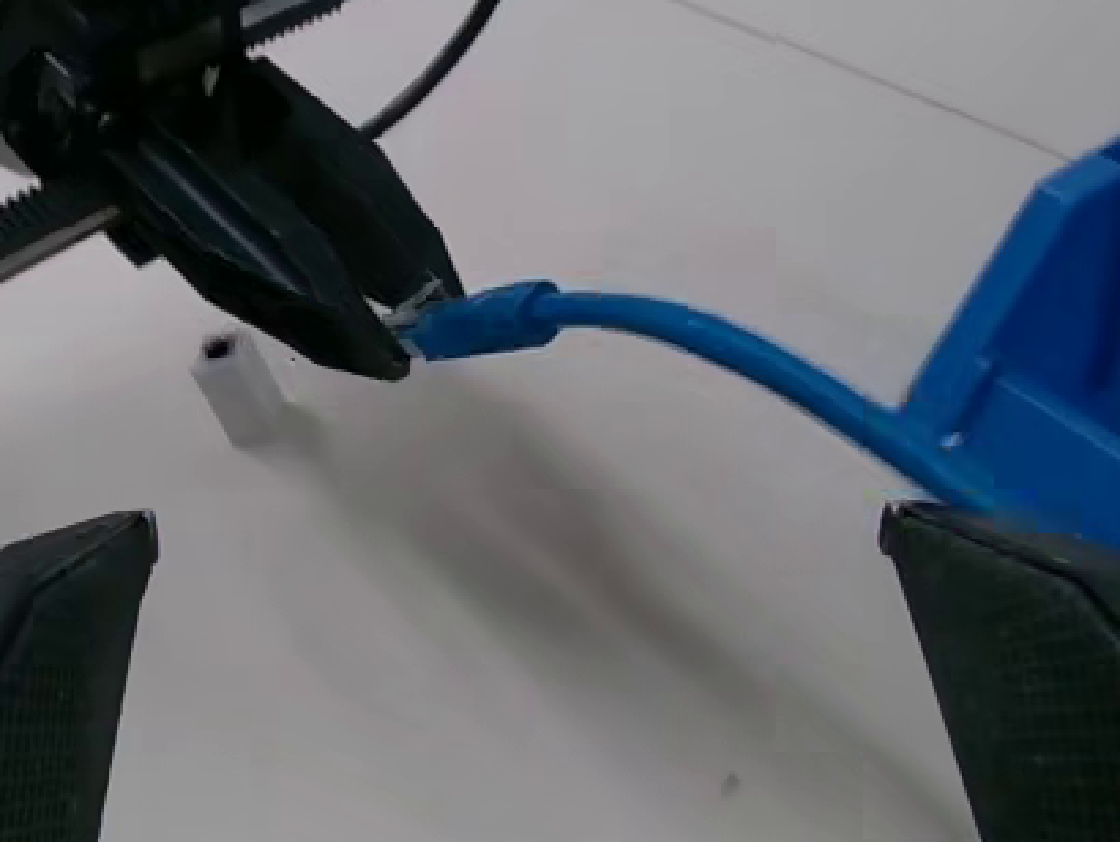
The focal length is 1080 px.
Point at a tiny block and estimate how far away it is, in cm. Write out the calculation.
Position in the image: (239, 381)
Endpoints: (210, 333), (270, 441)
Size in the image = sqrt((270 - 210)^2 + (441 - 333)^2) = 124 px
Actual size ≈ 4.0 cm
Depth = focal length * actual size / size in the image = 1080 * 4.0 / 124 = 34.8 cm
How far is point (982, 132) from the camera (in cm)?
36.3
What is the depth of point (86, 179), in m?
0.211
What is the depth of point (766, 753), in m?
0.237
